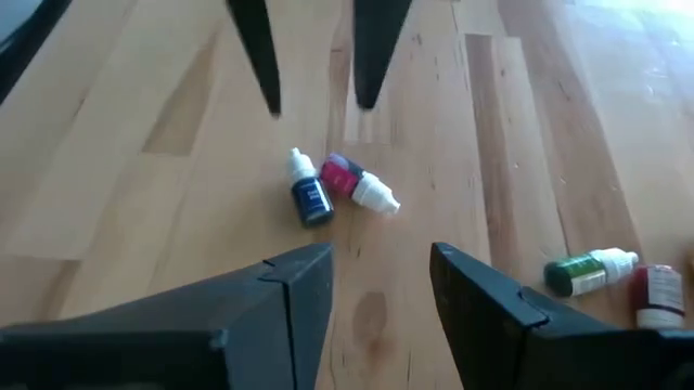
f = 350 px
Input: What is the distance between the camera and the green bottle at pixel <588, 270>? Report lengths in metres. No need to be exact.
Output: Around 0.17 m
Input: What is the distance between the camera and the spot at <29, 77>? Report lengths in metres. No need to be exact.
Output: Around 0.24 m
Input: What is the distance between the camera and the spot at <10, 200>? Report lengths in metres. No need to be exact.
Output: Around 0.20 m
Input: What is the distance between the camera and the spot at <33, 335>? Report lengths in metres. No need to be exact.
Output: Around 0.04 m
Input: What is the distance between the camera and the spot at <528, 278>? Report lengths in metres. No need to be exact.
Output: Around 0.19 m
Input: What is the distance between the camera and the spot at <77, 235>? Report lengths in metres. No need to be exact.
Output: Around 0.19 m
